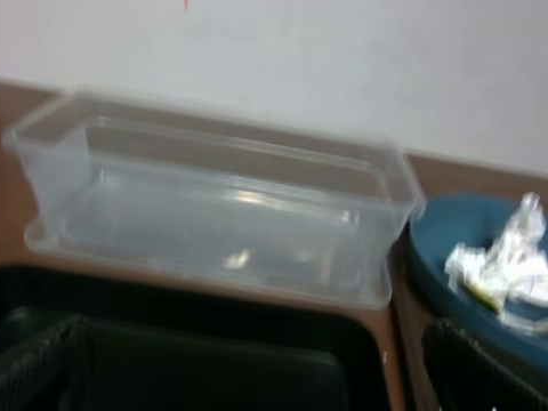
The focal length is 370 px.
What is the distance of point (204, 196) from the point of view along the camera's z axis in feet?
0.91

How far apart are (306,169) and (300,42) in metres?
0.25

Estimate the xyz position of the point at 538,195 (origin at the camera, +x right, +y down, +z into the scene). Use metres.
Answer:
(0.380, -0.014, 0.543)

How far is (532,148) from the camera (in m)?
0.60

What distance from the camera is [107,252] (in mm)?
327

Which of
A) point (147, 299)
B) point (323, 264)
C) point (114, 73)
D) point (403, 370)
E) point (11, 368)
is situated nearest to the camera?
point (11, 368)

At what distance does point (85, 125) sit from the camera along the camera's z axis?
0.36 m

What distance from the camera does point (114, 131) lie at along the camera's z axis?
1.255 ft

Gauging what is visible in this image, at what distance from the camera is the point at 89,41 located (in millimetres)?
572

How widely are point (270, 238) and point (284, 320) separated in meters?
0.07

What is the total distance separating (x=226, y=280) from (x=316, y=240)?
0.284 ft

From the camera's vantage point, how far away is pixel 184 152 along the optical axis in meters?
0.39

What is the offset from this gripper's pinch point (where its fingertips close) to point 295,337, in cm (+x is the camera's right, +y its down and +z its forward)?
(2.0, 6.2, 17.4)

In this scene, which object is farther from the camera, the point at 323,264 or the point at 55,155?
the point at 323,264

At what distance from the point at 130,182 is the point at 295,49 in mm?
377

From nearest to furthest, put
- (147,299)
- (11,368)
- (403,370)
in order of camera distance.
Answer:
1. (11,368)
2. (147,299)
3. (403,370)

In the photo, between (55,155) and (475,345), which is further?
(55,155)

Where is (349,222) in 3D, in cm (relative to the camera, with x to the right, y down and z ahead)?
(5.7, 1.2, 28.2)

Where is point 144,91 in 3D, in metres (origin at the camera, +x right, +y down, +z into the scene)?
(-0.216, -0.190, 0.610)

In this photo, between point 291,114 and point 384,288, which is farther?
point 291,114

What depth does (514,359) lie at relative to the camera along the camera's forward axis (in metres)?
0.07

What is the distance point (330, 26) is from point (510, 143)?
13.37 inches

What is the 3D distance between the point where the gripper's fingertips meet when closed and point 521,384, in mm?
56

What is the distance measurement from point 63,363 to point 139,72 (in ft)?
1.95

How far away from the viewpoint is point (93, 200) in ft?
0.96

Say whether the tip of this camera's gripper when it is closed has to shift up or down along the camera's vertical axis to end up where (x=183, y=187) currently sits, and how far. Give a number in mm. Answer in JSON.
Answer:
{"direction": "up", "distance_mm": 47}

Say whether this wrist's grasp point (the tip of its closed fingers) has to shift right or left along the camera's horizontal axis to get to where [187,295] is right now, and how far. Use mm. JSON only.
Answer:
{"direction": "left", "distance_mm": 55}
